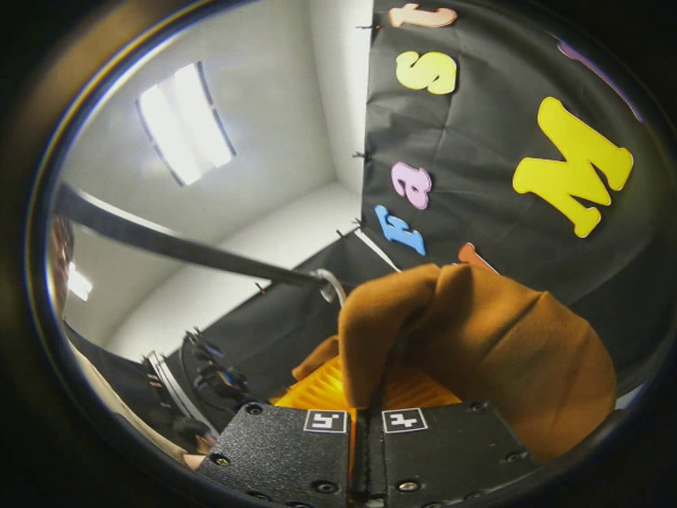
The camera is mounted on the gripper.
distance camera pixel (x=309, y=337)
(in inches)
50.8
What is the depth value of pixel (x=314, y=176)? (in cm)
210.9
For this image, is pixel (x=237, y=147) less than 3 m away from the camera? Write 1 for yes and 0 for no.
1
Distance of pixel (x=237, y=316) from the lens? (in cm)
141.6
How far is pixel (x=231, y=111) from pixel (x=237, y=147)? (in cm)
35.9
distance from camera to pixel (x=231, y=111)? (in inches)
45.2
